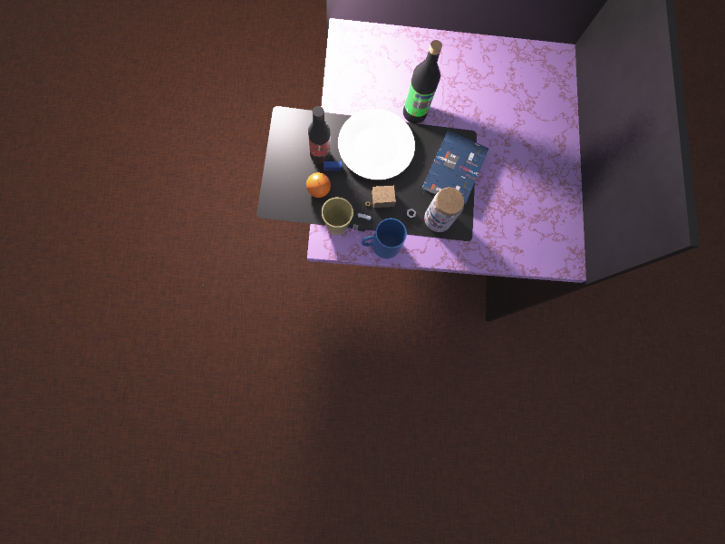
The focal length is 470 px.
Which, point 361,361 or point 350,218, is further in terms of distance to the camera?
point 361,361

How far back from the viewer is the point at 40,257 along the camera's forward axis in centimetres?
215.7

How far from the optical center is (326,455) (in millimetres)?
2050

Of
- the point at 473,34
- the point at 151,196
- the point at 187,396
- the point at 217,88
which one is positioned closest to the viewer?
the point at 473,34

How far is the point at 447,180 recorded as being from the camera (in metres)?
1.377

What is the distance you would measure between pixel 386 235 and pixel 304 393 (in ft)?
3.461

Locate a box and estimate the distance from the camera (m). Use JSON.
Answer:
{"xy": [383, 196], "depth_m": 1.338}

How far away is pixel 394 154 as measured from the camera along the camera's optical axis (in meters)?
1.407

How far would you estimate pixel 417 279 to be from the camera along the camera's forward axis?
225.8cm

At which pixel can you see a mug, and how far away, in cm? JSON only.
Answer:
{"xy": [388, 237], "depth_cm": 134.7}

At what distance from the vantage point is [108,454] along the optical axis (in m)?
1.990

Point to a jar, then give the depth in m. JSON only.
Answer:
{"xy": [444, 209], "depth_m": 1.223}

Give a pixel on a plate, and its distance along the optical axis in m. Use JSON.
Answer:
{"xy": [376, 144], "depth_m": 1.410}

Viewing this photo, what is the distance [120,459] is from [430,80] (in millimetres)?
1941

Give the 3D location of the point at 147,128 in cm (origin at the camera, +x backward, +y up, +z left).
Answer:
(-233.7, 72.2, 108.1)

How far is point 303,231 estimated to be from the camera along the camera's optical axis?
2273mm

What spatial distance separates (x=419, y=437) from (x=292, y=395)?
60.2cm

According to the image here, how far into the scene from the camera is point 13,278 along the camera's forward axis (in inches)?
83.74

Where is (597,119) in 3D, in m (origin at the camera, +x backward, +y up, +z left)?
(-1.370, 0.450, -0.693)

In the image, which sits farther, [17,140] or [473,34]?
[17,140]

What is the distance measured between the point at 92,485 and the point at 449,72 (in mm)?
2142
